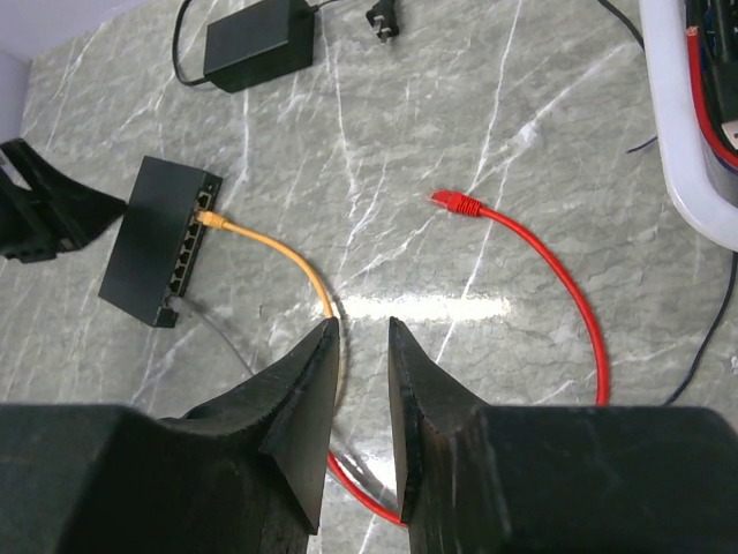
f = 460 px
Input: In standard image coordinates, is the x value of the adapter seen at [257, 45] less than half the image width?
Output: yes
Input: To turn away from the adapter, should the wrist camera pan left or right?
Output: right
